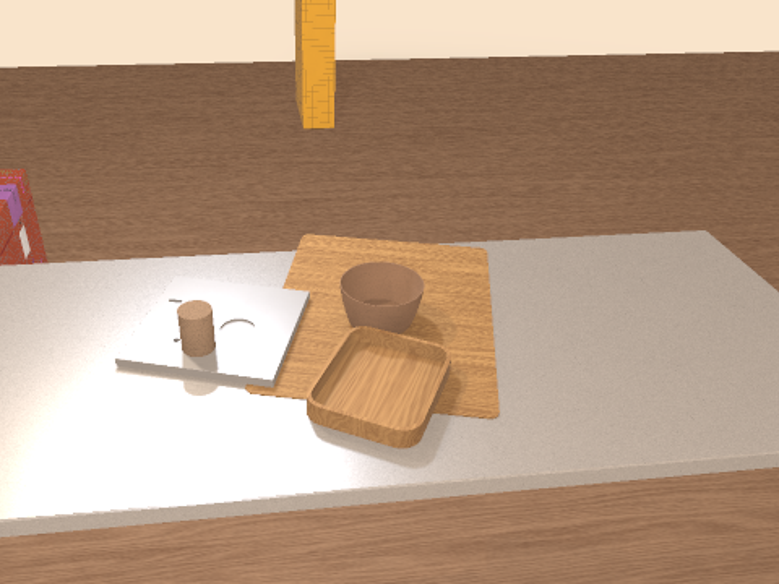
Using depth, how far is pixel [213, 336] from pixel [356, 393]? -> about 21.1 cm
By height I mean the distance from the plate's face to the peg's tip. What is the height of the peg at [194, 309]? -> about 6.2 cm
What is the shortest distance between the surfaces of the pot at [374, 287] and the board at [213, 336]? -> about 6.2 cm
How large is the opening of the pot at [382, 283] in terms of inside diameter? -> about 11.9 cm
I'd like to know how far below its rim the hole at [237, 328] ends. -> about 0.4 cm
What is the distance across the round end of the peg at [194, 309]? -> about 4.6 cm
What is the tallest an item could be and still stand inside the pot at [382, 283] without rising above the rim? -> about 5.9 cm
